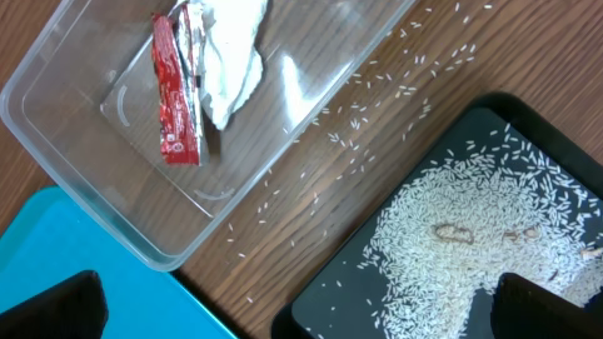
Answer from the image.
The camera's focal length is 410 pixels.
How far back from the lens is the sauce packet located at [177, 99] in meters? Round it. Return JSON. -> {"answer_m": 0.32}
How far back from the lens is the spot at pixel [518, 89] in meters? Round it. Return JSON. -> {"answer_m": 0.32}
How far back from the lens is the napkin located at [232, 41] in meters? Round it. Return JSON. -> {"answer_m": 0.33}
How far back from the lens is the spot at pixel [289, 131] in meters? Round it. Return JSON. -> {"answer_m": 0.35}
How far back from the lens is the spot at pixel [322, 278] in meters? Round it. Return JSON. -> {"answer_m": 0.36}
